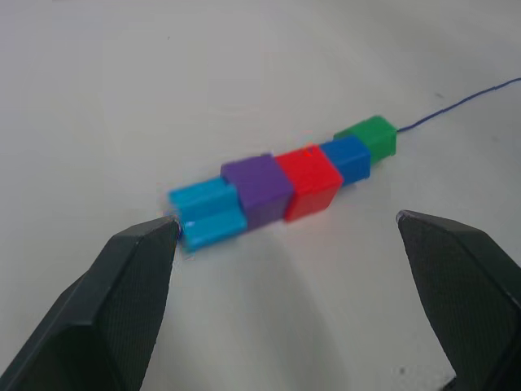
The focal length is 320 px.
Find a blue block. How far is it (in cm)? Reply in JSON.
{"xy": [221, 226], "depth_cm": 16.3}
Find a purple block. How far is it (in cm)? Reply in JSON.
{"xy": [264, 189], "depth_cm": 16.9}
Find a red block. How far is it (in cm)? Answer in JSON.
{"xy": [315, 179], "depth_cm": 17.7}
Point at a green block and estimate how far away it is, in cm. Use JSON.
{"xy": [375, 132], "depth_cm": 21.2}
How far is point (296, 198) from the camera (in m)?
0.17
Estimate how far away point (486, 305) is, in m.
0.06
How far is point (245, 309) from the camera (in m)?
0.16
